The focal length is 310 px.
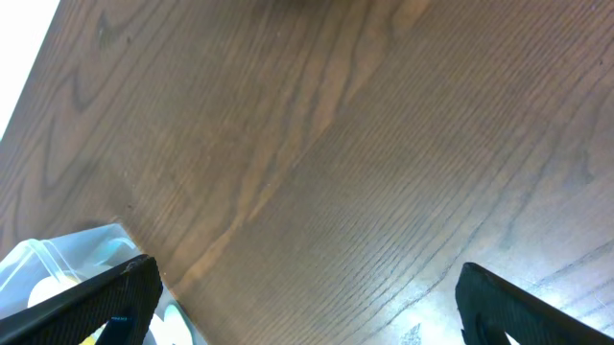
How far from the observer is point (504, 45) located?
0.234 m

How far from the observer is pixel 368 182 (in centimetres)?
27.9

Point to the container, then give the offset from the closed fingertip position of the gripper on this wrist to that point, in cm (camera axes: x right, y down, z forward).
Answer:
(58, 259), offset (-22.9, 4.7, 19.2)

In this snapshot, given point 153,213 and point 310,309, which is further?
point 153,213

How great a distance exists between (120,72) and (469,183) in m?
0.378

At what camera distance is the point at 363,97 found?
0.271 m

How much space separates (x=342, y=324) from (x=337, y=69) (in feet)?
0.797

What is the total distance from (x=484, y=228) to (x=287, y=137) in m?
0.188

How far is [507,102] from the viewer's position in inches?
9.37

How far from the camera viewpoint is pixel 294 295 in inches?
12.50

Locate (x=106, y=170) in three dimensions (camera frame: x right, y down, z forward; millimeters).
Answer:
(-240, -1, 376)

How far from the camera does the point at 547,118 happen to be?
0.758ft

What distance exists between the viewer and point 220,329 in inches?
13.87

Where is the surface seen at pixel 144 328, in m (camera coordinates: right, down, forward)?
(-0.046, 0.046, 0.090)

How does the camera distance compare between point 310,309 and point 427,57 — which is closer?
point 427,57

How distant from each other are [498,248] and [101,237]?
402 millimetres

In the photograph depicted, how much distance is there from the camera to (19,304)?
0.330m

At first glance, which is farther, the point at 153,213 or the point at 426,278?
the point at 153,213
